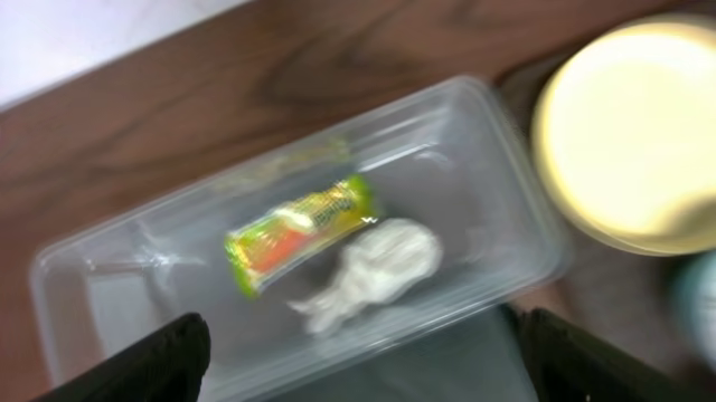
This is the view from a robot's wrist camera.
how much distance between gripper fingers and the green-and-yellow wrapper near (307,223)
Measure in centimeters. Just the number. 21.7
